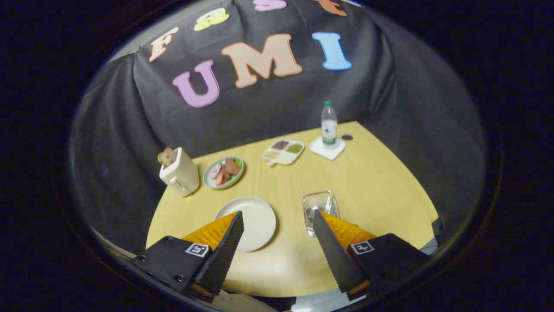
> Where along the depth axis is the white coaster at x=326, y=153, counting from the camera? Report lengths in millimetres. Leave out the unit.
581
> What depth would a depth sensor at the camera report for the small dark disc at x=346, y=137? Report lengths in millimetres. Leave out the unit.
645
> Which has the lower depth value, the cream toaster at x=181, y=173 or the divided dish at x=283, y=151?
cream toaster
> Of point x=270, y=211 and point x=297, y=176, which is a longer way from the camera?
point x=297, y=176
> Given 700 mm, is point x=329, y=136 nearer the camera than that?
yes
